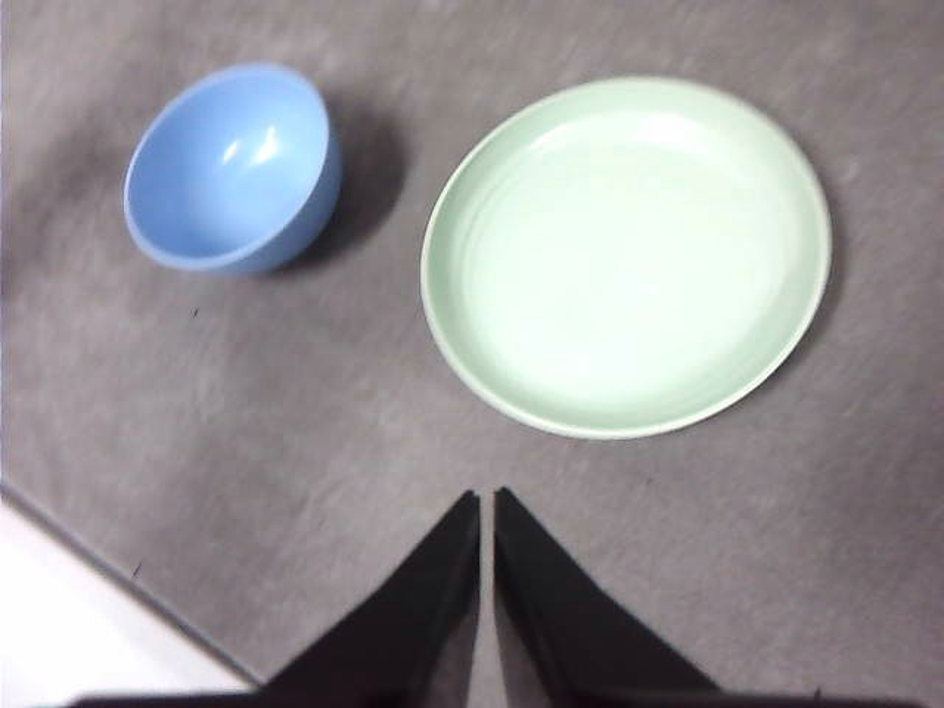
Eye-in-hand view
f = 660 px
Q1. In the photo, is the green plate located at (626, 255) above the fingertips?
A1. yes

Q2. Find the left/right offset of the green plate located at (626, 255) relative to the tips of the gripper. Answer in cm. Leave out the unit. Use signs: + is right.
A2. 7.5

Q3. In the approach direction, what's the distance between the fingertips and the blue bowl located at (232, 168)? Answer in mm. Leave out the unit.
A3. 343

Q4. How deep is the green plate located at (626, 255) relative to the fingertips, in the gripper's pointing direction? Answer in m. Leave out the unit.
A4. 0.245

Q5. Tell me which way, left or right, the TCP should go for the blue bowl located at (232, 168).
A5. left

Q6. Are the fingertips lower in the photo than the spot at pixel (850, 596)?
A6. no

